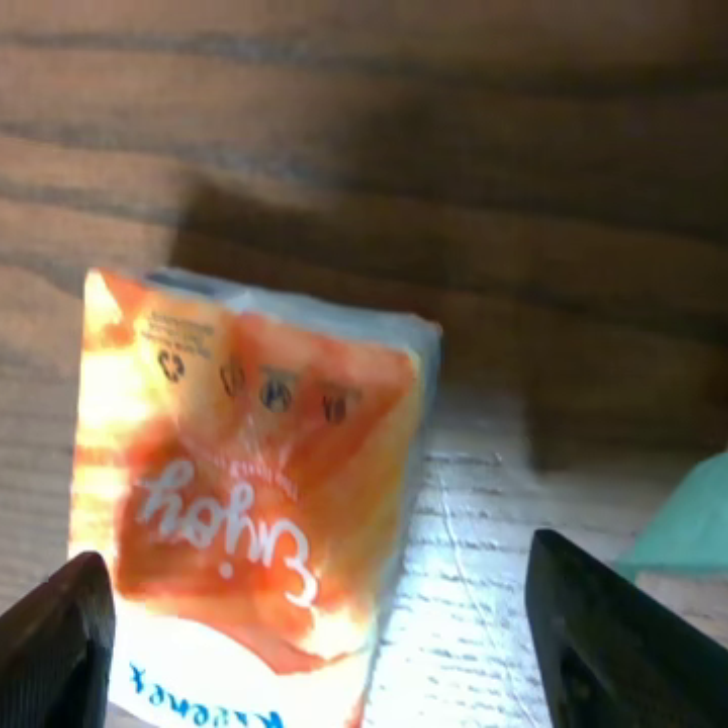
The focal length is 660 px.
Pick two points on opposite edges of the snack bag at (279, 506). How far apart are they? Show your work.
Actual size ≈ 5.2 cm
Edge pixels: (73, 492), (408, 515)
Size in pixels = √((408 − 73)² + (515 − 492)²) = 336 px
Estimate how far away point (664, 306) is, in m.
0.102
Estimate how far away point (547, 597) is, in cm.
8.8
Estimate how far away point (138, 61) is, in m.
0.117
